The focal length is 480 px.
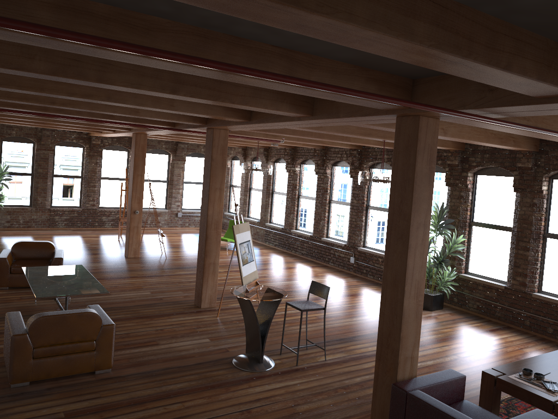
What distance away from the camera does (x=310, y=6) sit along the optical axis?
1936mm

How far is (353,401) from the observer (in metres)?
5.31

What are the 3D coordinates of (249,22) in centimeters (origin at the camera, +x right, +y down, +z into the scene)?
(-19, -103, 304)

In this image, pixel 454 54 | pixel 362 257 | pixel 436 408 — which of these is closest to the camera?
pixel 454 54

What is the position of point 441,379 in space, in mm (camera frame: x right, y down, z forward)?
(1556, 1843, 4619)

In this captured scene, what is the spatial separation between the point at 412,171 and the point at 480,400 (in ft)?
8.45

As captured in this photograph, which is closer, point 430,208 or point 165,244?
point 430,208

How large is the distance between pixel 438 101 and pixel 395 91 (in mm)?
377

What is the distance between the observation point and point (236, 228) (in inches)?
295

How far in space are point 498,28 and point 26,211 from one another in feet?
50.4

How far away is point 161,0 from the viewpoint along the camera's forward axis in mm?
2743

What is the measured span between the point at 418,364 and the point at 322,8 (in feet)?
19.0

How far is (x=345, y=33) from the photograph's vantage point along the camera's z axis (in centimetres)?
219

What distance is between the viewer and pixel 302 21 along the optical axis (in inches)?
81.3

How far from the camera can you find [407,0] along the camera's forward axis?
7.31 ft

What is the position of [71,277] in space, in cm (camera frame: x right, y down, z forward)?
(-321, 140, 745)

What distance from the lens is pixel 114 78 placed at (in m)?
4.37

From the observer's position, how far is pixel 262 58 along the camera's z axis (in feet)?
11.5

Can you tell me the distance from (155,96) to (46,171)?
10.8 m

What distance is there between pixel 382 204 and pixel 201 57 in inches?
354

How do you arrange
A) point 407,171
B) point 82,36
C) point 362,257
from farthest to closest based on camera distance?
point 362,257 → point 407,171 → point 82,36

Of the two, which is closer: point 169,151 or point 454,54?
point 454,54
